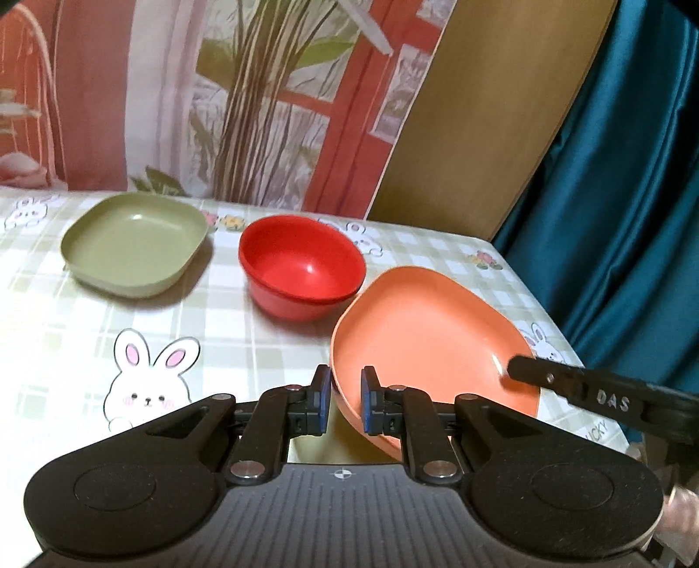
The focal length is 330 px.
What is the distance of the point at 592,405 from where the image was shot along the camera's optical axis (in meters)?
0.14

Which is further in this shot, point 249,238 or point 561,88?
point 561,88

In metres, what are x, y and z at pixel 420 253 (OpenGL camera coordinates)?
(0.113, 0.057, -0.468)

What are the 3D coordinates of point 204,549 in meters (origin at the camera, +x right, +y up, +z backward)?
(-0.022, -0.041, -0.036)

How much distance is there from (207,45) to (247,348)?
34.8 cm

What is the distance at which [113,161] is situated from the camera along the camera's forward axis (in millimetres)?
351

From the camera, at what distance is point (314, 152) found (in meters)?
0.43

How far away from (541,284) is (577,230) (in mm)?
132

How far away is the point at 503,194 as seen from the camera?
1.836 ft

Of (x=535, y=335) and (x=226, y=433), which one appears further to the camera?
(x=535, y=335)

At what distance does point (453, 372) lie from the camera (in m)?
0.20

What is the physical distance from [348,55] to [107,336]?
40.7 centimetres

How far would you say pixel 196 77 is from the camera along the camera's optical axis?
0.30 m

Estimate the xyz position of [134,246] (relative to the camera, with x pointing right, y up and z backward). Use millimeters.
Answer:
(-216, 48, -286)

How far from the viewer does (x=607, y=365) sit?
42.7 cm

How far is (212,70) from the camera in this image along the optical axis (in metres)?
0.30

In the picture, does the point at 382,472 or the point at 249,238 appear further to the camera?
the point at 249,238

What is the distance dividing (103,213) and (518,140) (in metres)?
0.64

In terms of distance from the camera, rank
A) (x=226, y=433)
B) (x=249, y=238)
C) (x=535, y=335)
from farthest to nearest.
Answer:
1. (x=535, y=335)
2. (x=249, y=238)
3. (x=226, y=433)

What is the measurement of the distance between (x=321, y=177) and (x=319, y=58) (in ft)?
0.59

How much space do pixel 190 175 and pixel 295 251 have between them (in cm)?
23.1

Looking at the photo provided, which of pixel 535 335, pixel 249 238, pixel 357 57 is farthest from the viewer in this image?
pixel 535 335

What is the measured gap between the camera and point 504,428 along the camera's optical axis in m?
0.08
